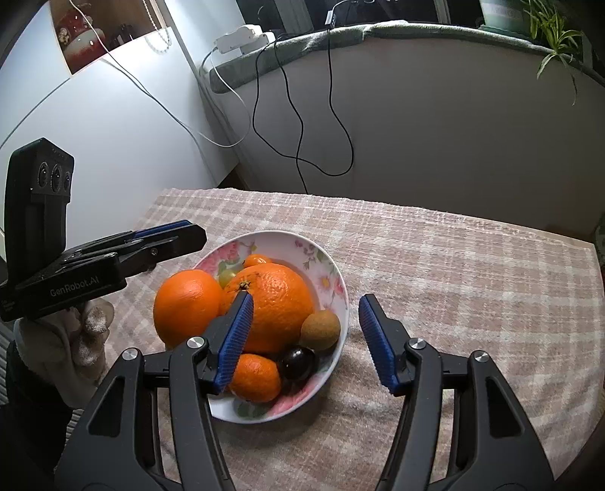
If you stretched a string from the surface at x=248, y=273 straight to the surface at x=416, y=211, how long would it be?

roughly 18.7 centimeters

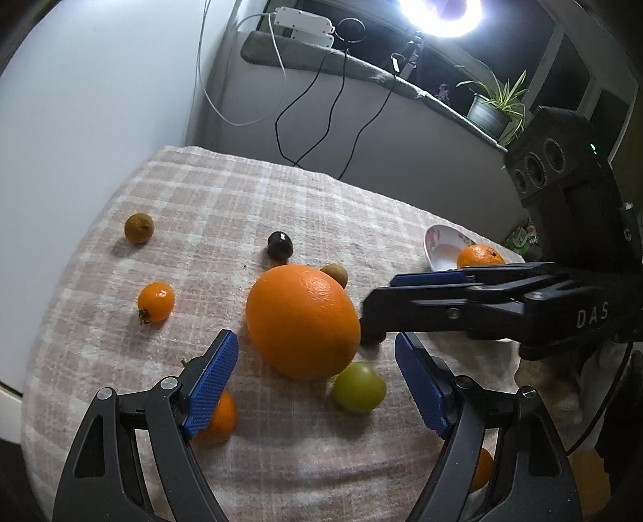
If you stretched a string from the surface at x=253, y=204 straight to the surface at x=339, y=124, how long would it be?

roughly 39.0 centimeters

